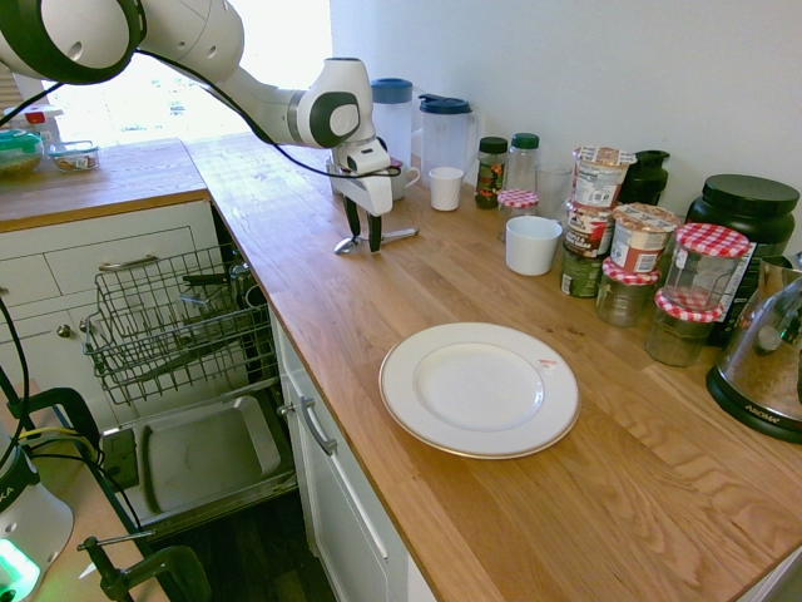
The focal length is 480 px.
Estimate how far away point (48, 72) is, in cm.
42.3
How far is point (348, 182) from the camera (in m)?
0.928
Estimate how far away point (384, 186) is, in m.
0.852
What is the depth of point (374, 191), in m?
0.846
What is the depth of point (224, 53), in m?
0.575
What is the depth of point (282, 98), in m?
0.771
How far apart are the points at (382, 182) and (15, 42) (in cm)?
53.3
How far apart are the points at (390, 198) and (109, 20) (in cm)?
50.8
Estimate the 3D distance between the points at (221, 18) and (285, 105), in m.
0.213
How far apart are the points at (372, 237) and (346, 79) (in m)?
0.285
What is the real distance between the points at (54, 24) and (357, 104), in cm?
45.9
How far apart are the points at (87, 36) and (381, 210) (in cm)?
51.5
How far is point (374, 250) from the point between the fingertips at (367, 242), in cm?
4.9
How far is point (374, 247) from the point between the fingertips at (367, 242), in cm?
5.1
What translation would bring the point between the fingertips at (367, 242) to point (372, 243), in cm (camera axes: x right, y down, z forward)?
1.4, 0.9, -5.4
